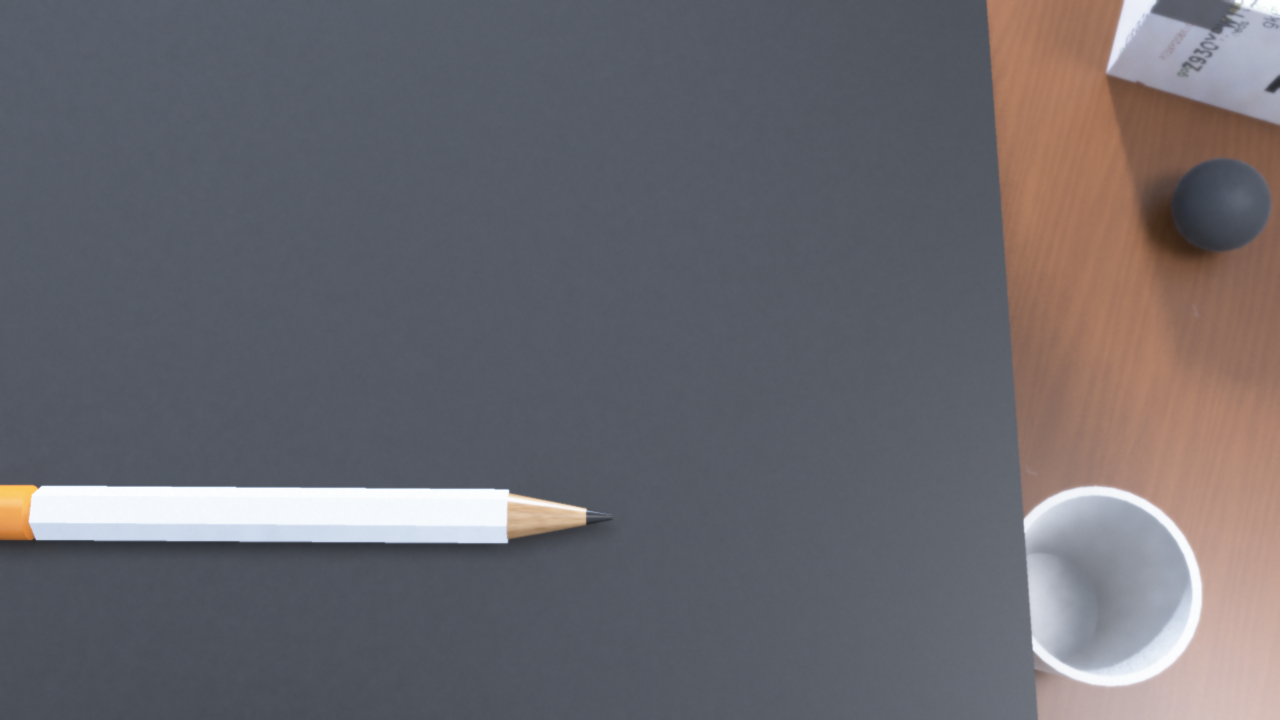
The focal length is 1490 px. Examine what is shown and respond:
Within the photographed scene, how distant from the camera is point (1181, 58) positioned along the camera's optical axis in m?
0.644

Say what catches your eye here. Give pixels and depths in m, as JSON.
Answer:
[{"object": "ball", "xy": [1221, 204], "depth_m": 0.618}]

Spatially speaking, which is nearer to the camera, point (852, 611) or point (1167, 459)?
point (852, 611)

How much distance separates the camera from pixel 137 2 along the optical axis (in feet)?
0.783

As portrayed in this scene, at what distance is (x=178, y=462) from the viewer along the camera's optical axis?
219 mm

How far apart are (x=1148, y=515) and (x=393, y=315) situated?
1.291ft

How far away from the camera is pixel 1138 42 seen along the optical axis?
2.109 feet

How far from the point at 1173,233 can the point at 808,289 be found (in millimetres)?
476

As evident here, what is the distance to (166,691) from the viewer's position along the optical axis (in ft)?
0.689

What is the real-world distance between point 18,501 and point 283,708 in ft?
0.154

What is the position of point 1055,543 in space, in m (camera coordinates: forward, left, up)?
(0.598, -0.166, -0.073)

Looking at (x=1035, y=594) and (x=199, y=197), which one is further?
(x=1035, y=594)

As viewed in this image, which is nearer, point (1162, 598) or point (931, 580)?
point (931, 580)

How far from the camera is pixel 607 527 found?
0.218m

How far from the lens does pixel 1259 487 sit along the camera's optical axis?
0.625m

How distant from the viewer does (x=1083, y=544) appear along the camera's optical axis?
591 millimetres

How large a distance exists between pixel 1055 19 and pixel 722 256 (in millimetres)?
505

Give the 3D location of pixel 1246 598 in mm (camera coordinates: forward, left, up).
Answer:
(612, -248, -98)
